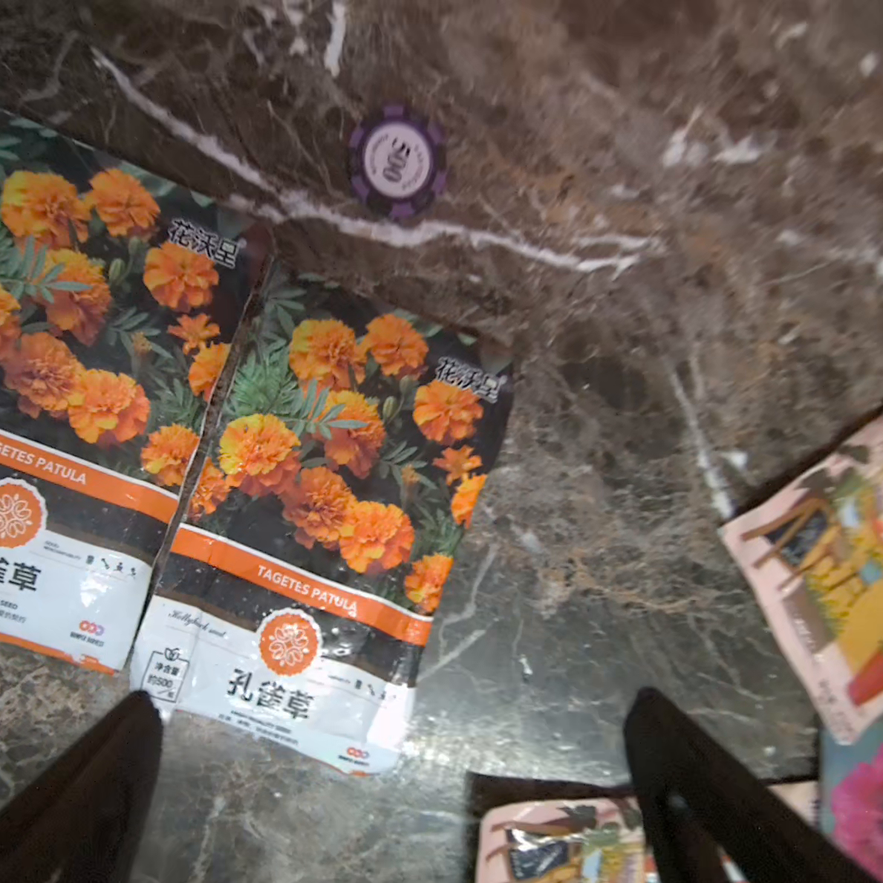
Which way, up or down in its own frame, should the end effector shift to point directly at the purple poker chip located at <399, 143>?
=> up
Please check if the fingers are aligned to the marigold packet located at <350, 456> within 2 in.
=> yes
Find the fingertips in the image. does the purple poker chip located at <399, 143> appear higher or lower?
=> higher
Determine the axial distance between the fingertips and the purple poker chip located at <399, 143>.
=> 16.6 cm
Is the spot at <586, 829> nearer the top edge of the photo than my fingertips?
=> no
